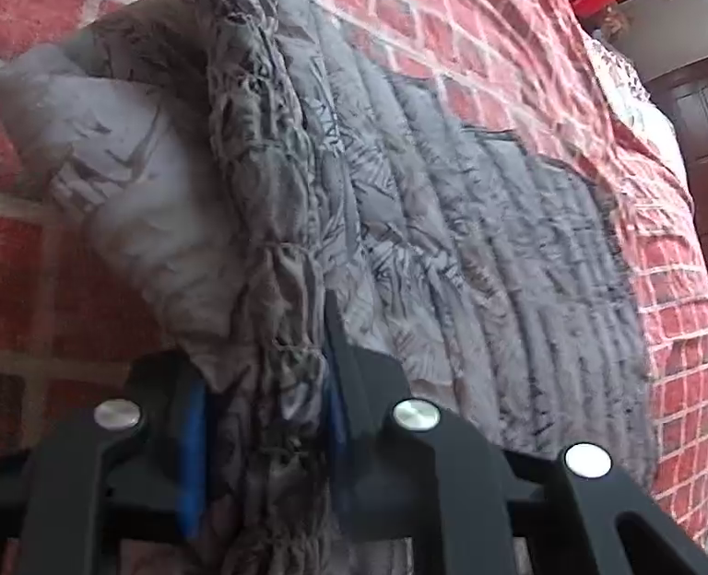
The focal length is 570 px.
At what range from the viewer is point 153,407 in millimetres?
78

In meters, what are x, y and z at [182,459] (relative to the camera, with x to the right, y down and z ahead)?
(-0.022, 0.024, 0.071)

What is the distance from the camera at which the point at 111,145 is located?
0.09 metres

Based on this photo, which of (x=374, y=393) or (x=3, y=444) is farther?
(x=3, y=444)

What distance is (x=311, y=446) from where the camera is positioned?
8.8 cm

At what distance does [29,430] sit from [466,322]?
6.57 inches

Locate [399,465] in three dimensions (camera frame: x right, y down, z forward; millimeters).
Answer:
(7, 25, 77)

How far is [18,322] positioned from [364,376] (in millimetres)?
123

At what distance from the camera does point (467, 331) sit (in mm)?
229

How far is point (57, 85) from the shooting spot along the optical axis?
9.3 centimetres

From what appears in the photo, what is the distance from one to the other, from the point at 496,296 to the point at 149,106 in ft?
0.62

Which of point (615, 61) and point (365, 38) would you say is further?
point (615, 61)

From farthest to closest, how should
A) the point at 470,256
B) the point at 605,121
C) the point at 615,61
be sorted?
the point at 615,61 → the point at 605,121 → the point at 470,256

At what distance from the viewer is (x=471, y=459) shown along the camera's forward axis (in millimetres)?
71

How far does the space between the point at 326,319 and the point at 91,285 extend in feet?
0.38

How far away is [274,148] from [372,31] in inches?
10.42

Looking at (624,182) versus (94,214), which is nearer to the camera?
(94,214)

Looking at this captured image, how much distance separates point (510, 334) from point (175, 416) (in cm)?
20.1

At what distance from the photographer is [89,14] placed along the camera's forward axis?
0.606ft

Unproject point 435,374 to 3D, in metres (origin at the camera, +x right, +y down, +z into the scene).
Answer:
(0.030, 0.032, 0.205)

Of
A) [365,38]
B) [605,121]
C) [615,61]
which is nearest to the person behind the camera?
[365,38]

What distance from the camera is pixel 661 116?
2386 mm

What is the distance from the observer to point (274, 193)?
3.54 inches
